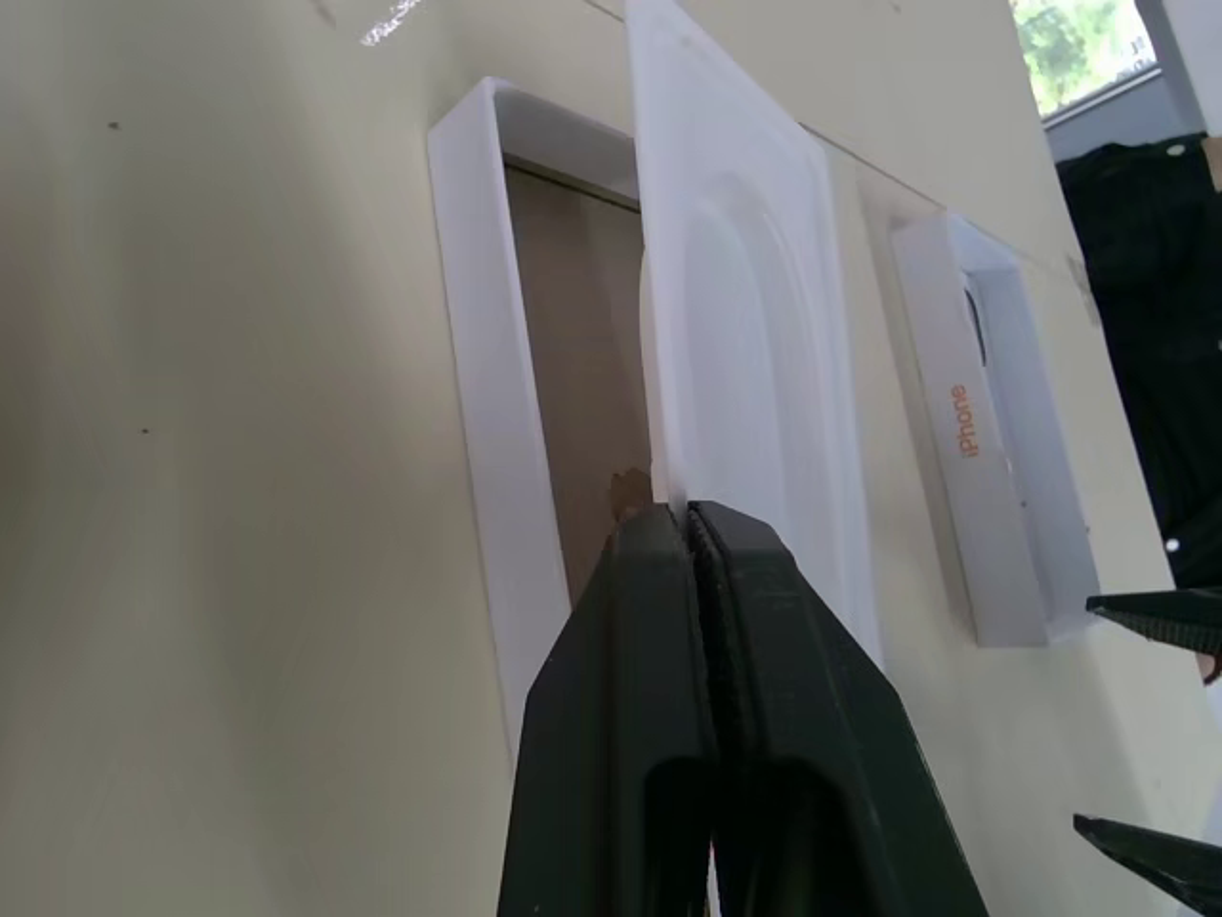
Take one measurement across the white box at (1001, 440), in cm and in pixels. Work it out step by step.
Physical size ≈ 17.9 cm
Edge pixels: (952, 216), (1045, 642)
Size in the image = √((1045 − 952)² + (642 − 216)²) = 436 px
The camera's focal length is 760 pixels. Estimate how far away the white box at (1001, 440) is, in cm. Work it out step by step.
Distance from the camera = focal length × physical size ÷ size in the image = 760 × 17.9 ÷ 436 = 31.2 cm
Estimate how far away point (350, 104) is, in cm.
13.9
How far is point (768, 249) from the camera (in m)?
0.174
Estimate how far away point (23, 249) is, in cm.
9.8
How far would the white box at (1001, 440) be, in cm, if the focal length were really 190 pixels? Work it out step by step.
Distance from the camera = focal length × physical size ÷ size in the image = 190 × 17.9 ÷ 436 = 7.8 cm
